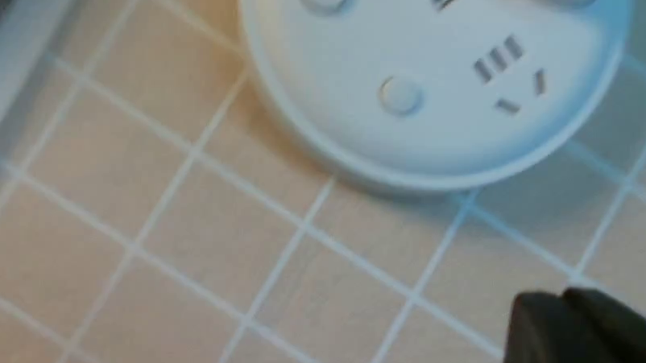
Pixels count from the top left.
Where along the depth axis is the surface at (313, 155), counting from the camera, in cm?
25.8
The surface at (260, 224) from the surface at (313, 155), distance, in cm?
3.3
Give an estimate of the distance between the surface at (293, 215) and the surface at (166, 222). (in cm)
4.6
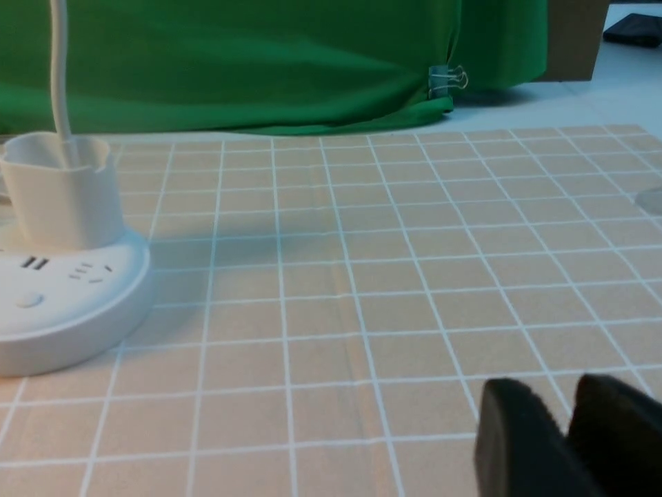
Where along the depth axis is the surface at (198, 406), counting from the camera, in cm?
32.5
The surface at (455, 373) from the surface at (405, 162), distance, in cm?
27.4
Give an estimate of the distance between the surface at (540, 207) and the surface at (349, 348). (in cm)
23.7
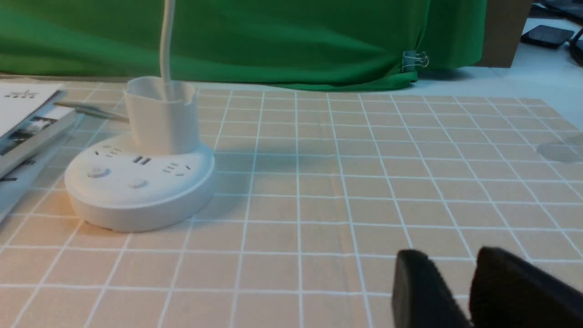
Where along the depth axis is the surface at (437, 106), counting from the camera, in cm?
60.5
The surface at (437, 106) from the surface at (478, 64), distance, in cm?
22.0
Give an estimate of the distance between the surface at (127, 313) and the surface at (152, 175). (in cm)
12.9
